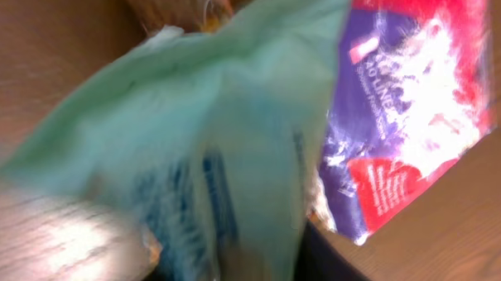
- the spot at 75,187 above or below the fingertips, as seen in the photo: above
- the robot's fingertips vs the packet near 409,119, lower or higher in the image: lower
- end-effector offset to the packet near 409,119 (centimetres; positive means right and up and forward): (8.0, 2.3, 4.8)
